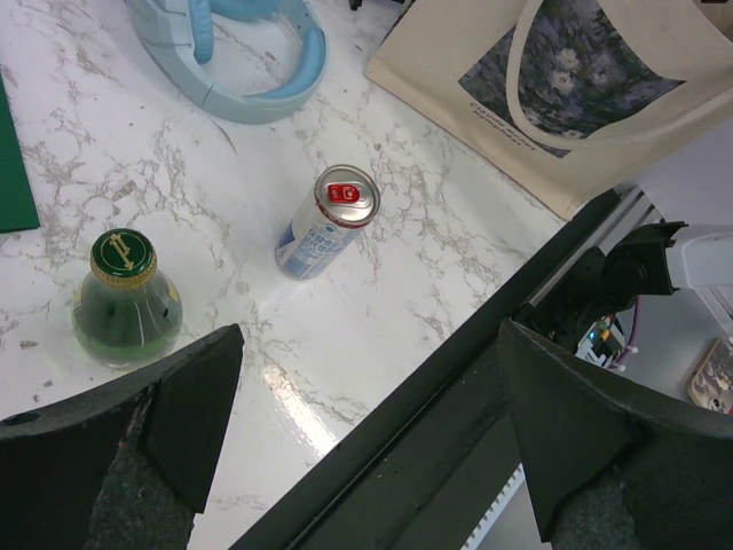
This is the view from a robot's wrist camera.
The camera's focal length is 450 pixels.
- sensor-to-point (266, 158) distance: 19 inches
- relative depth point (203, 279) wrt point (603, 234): -11 inches
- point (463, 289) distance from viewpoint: 21 inches
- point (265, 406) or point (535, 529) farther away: Point (535, 529)
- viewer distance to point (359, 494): 16 inches
